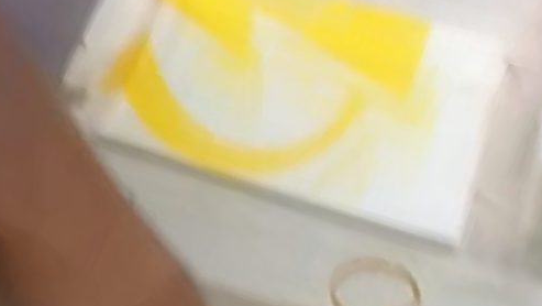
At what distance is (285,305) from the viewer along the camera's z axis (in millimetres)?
334

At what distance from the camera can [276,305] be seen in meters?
0.333

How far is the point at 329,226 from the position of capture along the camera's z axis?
352mm

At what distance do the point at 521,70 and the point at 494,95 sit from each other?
2.1cm

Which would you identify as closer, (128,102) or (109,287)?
(109,287)

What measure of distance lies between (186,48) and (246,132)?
0.057 meters

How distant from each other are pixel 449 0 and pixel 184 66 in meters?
0.147

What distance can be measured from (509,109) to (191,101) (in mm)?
154

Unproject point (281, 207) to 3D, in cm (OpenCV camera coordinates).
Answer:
(0.5, 2.5, 35.6)

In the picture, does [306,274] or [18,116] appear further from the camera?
[306,274]

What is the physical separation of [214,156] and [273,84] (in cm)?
4.9

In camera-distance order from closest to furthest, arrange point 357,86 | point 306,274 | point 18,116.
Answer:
1. point 18,116
2. point 306,274
3. point 357,86

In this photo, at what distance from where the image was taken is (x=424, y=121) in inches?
14.84

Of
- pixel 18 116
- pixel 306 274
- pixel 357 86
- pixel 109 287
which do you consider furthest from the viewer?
pixel 357 86

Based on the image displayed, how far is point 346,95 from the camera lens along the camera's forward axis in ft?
1.252

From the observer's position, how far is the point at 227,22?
40.2 cm

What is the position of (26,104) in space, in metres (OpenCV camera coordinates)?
(-0.091, -0.018, 0.288)

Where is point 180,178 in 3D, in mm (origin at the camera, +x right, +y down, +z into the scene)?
(-42, 12, 361)

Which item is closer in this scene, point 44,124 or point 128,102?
point 44,124

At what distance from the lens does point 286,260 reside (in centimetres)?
34.4

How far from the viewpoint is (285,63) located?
393 millimetres

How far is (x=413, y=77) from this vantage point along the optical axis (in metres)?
0.387

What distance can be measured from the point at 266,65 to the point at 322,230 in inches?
3.63
